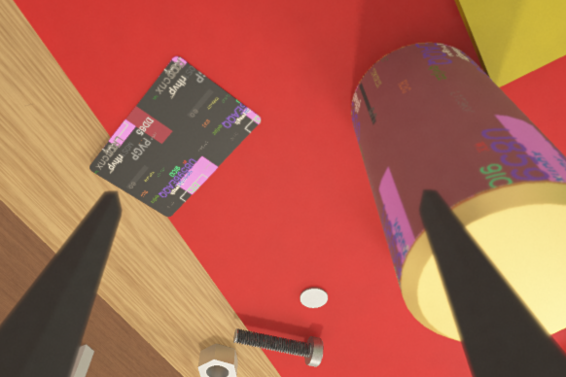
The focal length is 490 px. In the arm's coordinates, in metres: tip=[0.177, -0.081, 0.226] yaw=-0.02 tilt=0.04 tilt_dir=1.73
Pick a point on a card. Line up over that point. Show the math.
Card: pixel (174, 138)
Spot straight below the gripper: (272, 37)
Error right in the picture ≈ -0.051 m
Error up in the picture ≈ -0.055 m
Picture right, in the arm's axes = (cos(yaw), sin(yaw)) = (cos(-0.02), sin(-0.02)) = (1.000, -0.020)
Picture up, in the arm's axes = (-sin(yaw), cos(yaw)) = (0.020, 1.000)
Move = error right * picture right + error up * picture up = -0.051 * (1.000, -0.020) + (-0.055) * (0.020, 1.000) = (-0.052, -0.054) m
Goal = tip + move = (0.177, -0.081) + (-0.052, -0.054) = (0.125, -0.135) m
Length of the move = sqrt((-0.052)^2 + (-0.054)^2) = 0.075 m
Lined up before moving (within 0.02 m)? 0.075 >= 0.02, so no
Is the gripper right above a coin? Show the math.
Coin: pixel (313, 296)
Spot straight below the gripper: (272, 37)
Error right in the picture ≈ 0.027 m
Error up in the picture ≈ -0.173 m
Picture right, in the arm's axes = (cos(yaw), sin(yaw)) = (cos(-0.02), sin(-0.02)) = (1.000, -0.020)
Picture up, in the arm's axes = (-sin(yaw), cos(yaw)) = (0.020, 1.000)
Move = error right * picture right + error up * picture up = 0.027 * (1.000, -0.020) + (-0.173) * (0.020, 1.000) = (0.024, -0.174) m
Goal = tip + move = (0.177, -0.081) + (0.024, -0.174) = (0.201, -0.255) m
Length of the move = sqrt(0.024^2 + (-0.174)^2) = 0.176 m
Lined up (within 0.02 m)? 0.176 >= 0.02, so no
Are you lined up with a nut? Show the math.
Nut: pixel (218, 358)
Spot straight below the gripper: (272, 37)
Error right in the picture ≈ -0.037 m
Error up in the picture ≈ -0.227 m
Picture right, in the arm's axes = (cos(yaw), sin(yaw)) = (cos(-0.02), sin(-0.02)) = (1.000, -0.020)
Picture up, in the arm's axes = (-sin(yaw), cos(yaw)) = (0.020, 1.000)
Move = error right * picture right + error up * picture up = -0.037 * (1.000, -0.020) + (-0.227) * (0.020, 1.000) = (-0.042, -0.226) m
Goal = tip + move = (0.177, -0.081) + (-0.042, -0.226) = (0.135, -0.307) m
Length of the move = sqrt((-0.042)^2 + (-0.226)^2) = 0.230 m
Lined up (within 0.02 m)? 0.230 >= 0.02, so no
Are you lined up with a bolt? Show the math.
Bolt: pixel (283, 344)
Spot straight below the gripper: (272, 37)
Error right in the picture ≈ 0.008 m
Error up in the picture ≈ -0.209 m
Picture right, in the arm's axes = (cos(yaw), sin(yaw)) = (cos(-0.02), sin(-0.02)) = (1.000, -0.020)
Picture up, in the arm's axes = (-sin(yaw), cos(yaw)) = (0.020, 1.000)
Move = error right * picture right + error up * picture up = 0.008 * (1.000, -0.020) + (-0.209) * (0.020, 1.000) = (0.004, -0.209) m
Goal = tip + move = (0.177, -0.081) + (0.004, -0.209) = (0.181, -0.290) m
Length of the move = sqrt(0.004^2 + (-0.209)^2) = 0.209 m
Lined up (within 0.02 m)? 0.209 >= 0.02, so no
